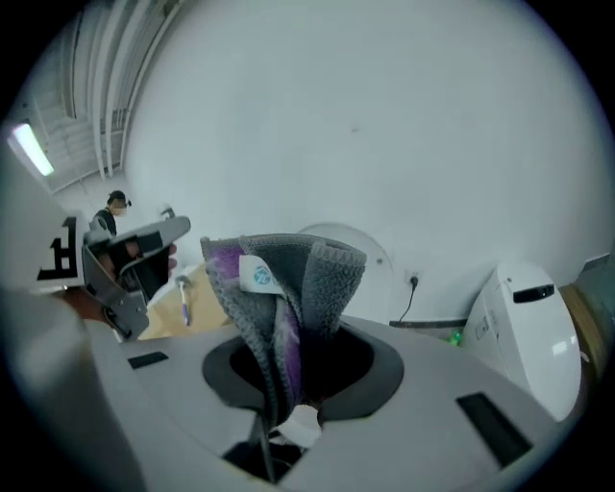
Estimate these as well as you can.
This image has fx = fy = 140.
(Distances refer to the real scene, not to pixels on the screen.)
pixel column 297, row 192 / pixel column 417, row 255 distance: 0.56 meters.
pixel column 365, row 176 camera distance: 0.45 meters.
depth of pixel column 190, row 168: 0.68 meters.
